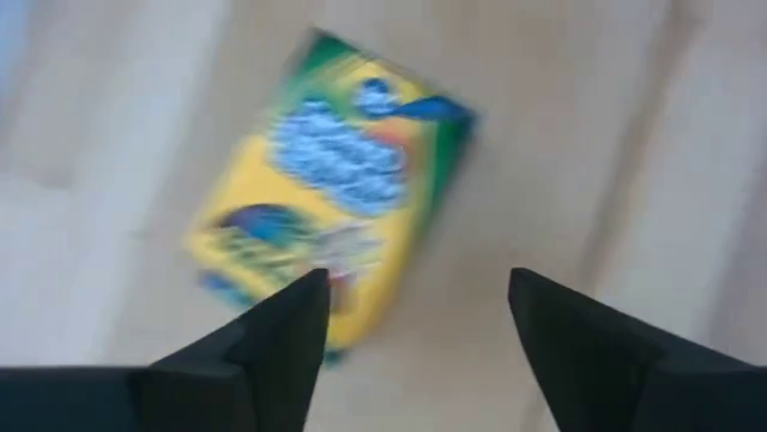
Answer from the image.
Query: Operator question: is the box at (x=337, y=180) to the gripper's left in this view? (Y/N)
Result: Y
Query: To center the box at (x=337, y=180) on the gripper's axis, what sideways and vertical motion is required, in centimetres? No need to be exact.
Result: 3 cm left and 2 cm up
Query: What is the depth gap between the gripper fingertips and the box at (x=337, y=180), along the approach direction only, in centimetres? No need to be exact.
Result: 3 cm
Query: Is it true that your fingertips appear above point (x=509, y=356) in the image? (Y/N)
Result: Y
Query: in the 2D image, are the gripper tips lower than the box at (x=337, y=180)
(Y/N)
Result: Y
